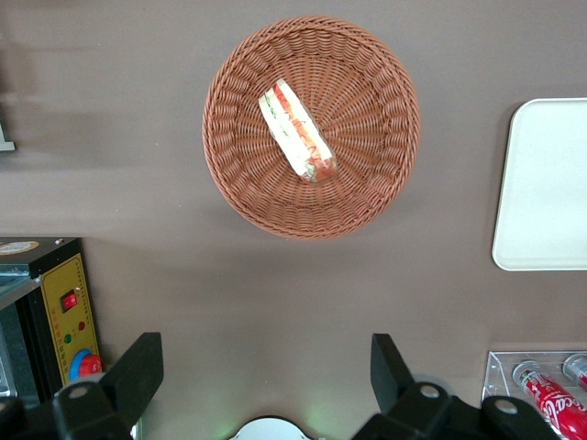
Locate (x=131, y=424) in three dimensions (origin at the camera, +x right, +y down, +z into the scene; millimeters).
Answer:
(-56, 68, 120)

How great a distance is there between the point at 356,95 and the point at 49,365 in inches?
23.01

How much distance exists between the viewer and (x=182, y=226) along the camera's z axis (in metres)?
0.576

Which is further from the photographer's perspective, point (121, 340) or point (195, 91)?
point (121, 340)

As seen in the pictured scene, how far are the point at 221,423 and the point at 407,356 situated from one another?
0.380 m

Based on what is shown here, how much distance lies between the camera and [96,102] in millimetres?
525

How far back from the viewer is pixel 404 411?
9.5 centimetres

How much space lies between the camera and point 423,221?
566 mm

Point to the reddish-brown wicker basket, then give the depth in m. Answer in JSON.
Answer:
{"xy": [367, 182], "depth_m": 0.532}

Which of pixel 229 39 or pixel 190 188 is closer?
pixel 229 39

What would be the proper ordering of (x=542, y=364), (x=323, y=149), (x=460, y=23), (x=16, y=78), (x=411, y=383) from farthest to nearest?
(x=542, y=364), (x=16, y=78), (x=460, y=23), (x=323, y=149), (x=411, y=383)

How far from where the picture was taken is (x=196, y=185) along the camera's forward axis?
0.557 m

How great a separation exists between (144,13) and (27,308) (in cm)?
43.2

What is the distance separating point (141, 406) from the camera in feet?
0.421

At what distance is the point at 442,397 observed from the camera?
10.1 cm

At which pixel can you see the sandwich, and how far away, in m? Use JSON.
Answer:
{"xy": [295, 130], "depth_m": 0.437}

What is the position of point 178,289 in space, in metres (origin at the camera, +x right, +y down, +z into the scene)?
(-0.202, 0.110, 0.608)

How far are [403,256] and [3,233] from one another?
0.661 m

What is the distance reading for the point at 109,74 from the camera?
0.514 meters
